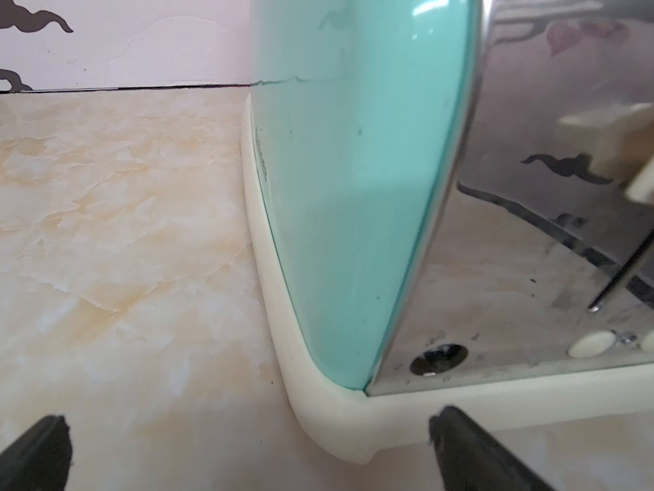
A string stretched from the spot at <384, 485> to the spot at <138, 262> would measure 0.177 m.
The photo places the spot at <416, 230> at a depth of 0.108 m.
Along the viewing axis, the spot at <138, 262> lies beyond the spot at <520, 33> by 0.153 m.
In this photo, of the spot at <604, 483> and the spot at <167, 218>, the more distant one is the spot at <167, 218>.
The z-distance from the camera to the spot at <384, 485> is 0.178 m.
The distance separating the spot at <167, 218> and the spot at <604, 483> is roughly 0.269 m.
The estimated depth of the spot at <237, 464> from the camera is 0.170 m.
